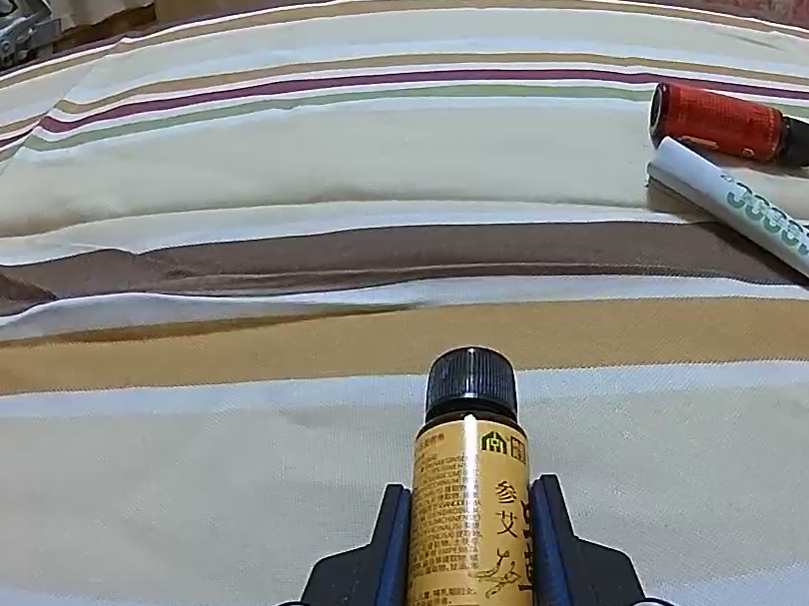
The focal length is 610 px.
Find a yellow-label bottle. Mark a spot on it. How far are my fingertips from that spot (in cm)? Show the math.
Where the fingertips would meet: at (468, 511), depth ≈ 13.1 cm
Yellow-label bottle: at (469, 566), depth ≈ 10.0 cm
Ahead = object depth - fingertip depth = 10.0 - 13.1 = -3.1 cm
Right of the fingertips ≈ 0.0 cm
Down from the fingertips ≈ 0.2 cm
Total distance = sqrt(ahead^2 + right^2 + down^2) = sqrt((-3.1)^2 + 0.0^2 + 0.2^2) = 3.1 cm
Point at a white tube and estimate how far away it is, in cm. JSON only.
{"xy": [680, 170], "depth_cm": 19.0}
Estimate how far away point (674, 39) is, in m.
0.31
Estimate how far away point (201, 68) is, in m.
0.28
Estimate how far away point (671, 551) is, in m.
0.12
